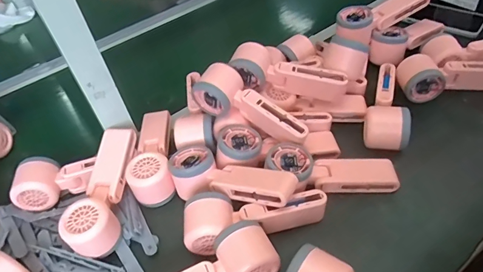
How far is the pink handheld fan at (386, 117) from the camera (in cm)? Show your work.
Edges: (391, 63), (385, 149)
True span ≈ 12.8 cm
Span in the image = √((391 - 385)² + (149 - 63)²) = 86 px
Focal length ≈ 380 px
Depth = focal length × true span / span in the image = 380 × 12.8 / 86 = 56.6 cm
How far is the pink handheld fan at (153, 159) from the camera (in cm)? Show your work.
Edges: (147, 113), (153, 207)
True span ≈ 13.7 cm
Span in the image = √((153 - 147)² + (207 - 113)²) = 94 px
Depth = focal length × true span / span in the image = 380 × 13.7 / 94 = 55.4 cm
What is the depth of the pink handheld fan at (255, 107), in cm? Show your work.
Edges: (208, 67), (302, 142)
True span ≈ 17.0 cm
Span in the image = √((302 - 208)² + (142 - 67)²) = 120 px
Depth = focal length × true span / span in the image = 380 × 17.0 / 120 = 53.8 cm
